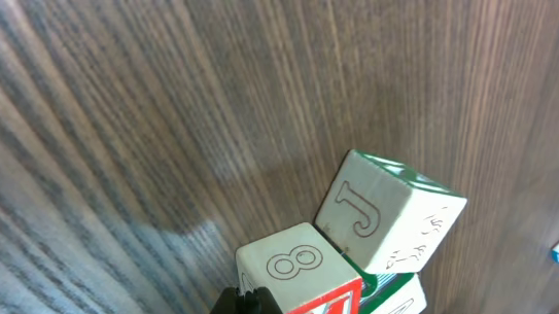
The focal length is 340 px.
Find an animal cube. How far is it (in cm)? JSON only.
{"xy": [389, 211], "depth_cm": 9.7}
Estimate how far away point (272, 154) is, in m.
0.101
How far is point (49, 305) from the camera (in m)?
0.094
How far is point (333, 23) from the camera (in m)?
0.088
